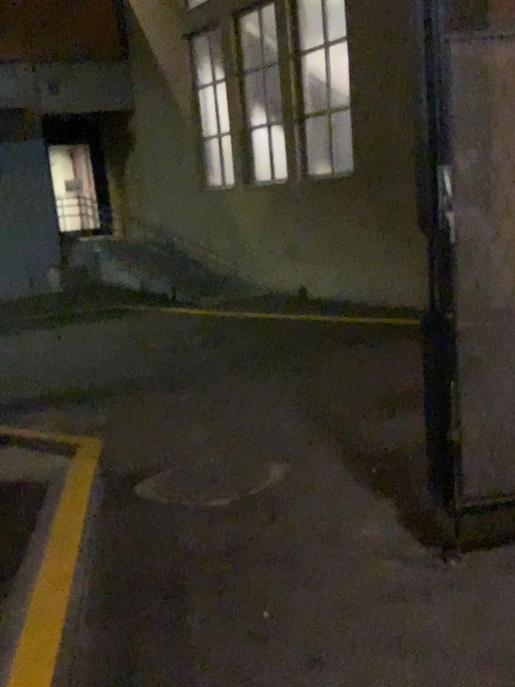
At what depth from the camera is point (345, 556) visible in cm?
345

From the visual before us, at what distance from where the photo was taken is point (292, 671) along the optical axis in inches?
103

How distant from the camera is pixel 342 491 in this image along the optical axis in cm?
416

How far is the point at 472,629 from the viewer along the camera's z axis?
2762 millimetres

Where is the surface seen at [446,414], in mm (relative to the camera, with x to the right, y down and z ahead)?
(747, 281, 3243)

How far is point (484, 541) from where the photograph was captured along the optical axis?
11.2 feet

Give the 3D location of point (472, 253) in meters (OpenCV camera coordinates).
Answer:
(0.83, -0.35, 3.18)

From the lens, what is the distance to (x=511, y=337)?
3.26 m

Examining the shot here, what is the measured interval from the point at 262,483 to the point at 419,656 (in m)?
1.84

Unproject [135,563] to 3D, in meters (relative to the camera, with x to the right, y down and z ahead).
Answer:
(-0.53, 0.95, 3.53)

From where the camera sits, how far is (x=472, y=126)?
3.11 m

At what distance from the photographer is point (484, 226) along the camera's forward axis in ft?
10.4

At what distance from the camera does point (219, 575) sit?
3.36m
